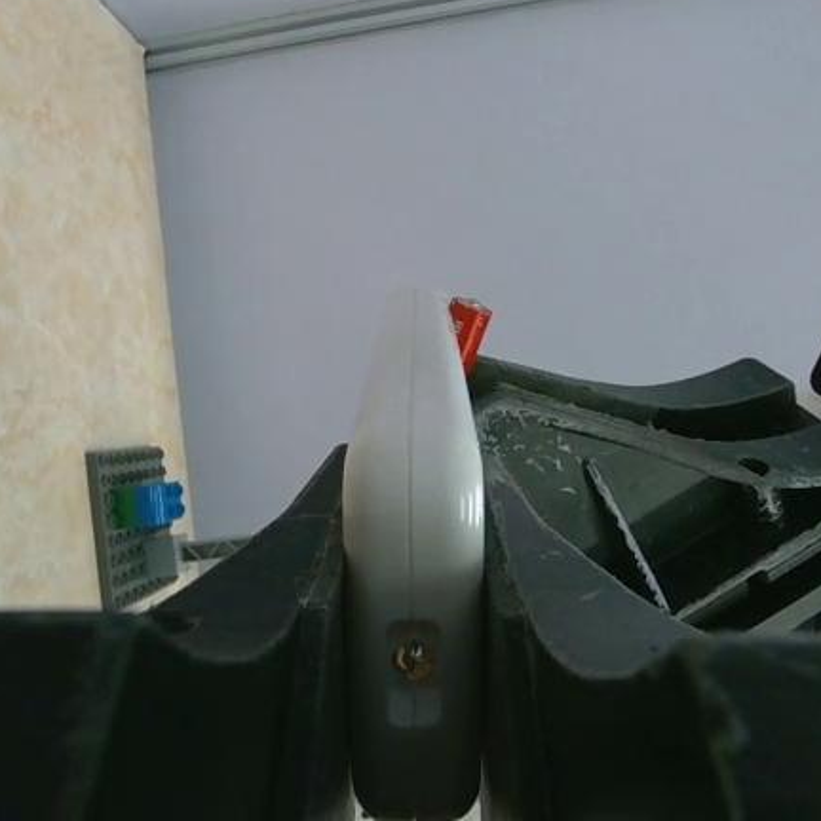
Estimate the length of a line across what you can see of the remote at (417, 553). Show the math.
True size ≈ 1.6 cm
Opposite edges: (345, 553), (482, 554)
Apparent size = √((482 − 345)² + (554 − 553)²) = 137 px
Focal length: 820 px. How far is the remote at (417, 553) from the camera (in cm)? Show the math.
Distance from the camera = focal length × true size / apparent size = 820 × 1.6 / 137 = 9.6 cm
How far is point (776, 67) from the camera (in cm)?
89.3
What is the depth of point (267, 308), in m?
0.930
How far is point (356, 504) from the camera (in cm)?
9.9
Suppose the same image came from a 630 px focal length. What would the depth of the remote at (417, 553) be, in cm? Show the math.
Distance from the camera = focal length × true size / apparent size = 630 × 1.6 / 137 = 7.4 cm
